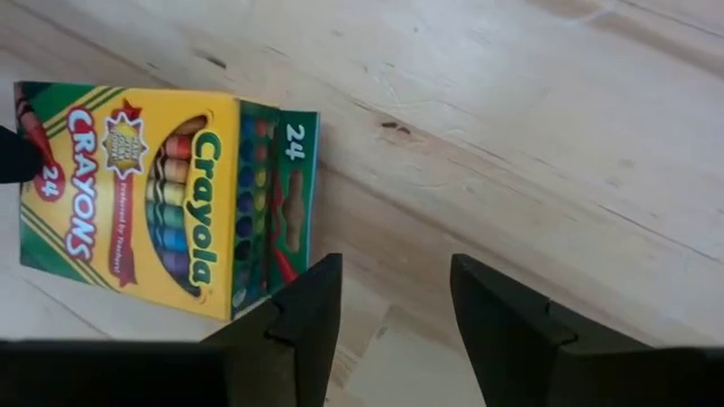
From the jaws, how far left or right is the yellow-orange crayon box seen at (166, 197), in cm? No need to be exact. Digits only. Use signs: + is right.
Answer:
-7
